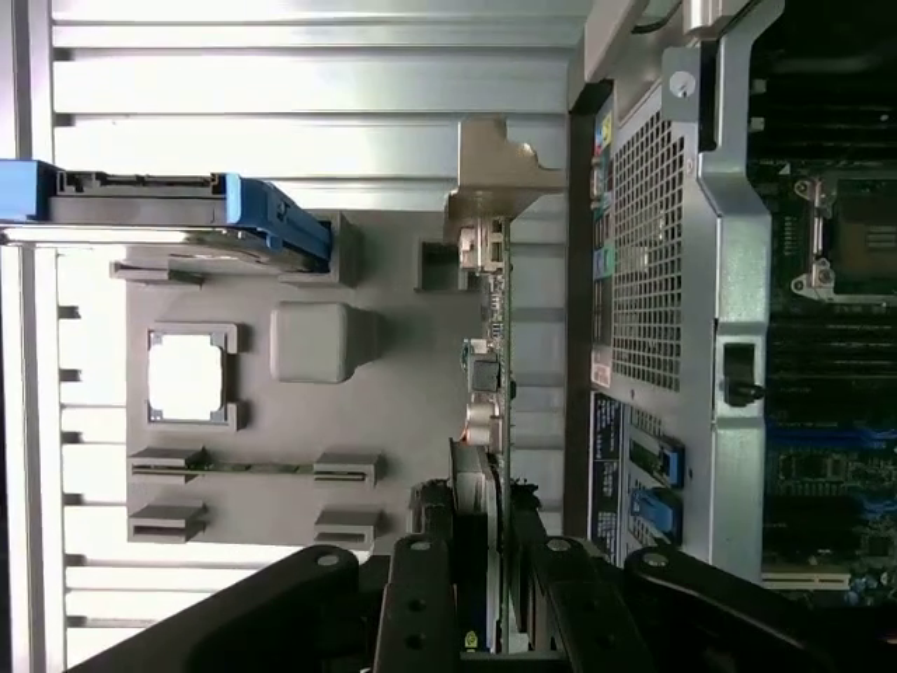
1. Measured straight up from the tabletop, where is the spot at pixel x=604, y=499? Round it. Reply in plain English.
It's 0 cm up.
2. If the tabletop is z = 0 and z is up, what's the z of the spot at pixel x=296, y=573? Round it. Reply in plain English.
Its height is 24 cm.
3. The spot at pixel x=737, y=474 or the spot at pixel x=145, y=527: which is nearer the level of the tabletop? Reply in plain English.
The spot at pixel x=145, y=527 is lower.
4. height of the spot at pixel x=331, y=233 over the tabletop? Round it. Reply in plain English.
Its height is 4 cm.
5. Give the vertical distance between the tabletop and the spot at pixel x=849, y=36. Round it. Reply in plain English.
It's 3 cm up.
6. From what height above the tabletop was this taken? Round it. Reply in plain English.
It's 33 cm up.
